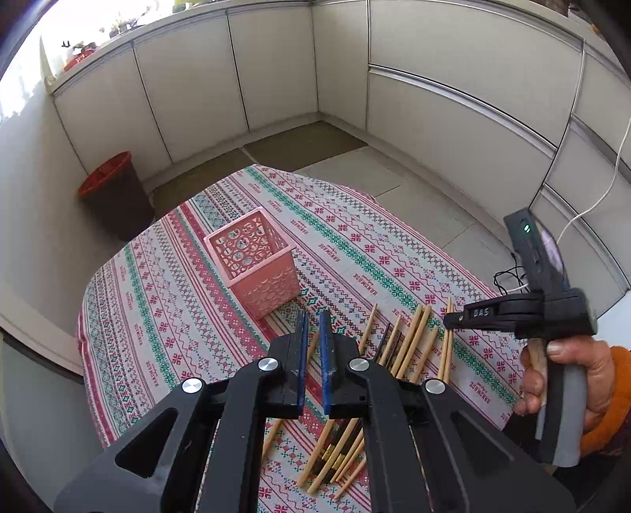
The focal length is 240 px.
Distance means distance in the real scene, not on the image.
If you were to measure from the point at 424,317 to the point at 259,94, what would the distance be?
45.44 inches

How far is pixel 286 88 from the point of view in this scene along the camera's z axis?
99.3 centimetres

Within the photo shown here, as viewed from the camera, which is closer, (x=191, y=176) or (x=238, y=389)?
(x=238, y=389)

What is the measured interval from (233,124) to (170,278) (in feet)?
3.111

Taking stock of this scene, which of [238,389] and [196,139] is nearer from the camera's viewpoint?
[238,389]

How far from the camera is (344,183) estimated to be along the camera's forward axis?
88.5 cm

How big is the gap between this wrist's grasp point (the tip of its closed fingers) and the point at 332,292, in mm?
190

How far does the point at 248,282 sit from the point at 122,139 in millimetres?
1038

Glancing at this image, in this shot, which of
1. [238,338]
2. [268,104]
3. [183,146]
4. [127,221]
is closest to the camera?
[238,338]

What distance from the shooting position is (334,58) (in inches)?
32.53

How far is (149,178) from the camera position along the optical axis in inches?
36.19

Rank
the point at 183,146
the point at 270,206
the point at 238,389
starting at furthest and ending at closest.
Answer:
the point at 183,146, the point at 270,206, the point at 238,389

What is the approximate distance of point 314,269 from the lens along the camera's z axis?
13.53 inches

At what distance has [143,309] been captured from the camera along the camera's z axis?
313 millimetres

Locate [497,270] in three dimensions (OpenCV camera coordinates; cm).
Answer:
(57.1, 3.8, 61.2)

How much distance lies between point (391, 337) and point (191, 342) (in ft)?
0.845

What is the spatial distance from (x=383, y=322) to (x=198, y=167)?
112.7cm

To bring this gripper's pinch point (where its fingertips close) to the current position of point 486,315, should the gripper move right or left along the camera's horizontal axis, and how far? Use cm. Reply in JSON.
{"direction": "right", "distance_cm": 14.0}

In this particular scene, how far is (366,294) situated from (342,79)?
1.028 m

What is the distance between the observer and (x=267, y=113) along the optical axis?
41.37 inches

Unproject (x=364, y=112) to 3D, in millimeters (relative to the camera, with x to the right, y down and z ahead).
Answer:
(212, -628, 904)

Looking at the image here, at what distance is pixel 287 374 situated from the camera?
75 mm

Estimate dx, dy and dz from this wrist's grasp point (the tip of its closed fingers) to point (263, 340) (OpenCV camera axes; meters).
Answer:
(-0.065, 0.067, 0.155)

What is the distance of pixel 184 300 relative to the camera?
1.060ft

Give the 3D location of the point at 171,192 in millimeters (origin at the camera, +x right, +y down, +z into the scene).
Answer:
(-659, -297, 942)

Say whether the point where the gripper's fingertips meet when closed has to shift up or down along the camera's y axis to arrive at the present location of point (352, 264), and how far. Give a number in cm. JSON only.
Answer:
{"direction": "up", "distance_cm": 2.5}

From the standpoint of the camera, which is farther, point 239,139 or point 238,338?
point 239,139
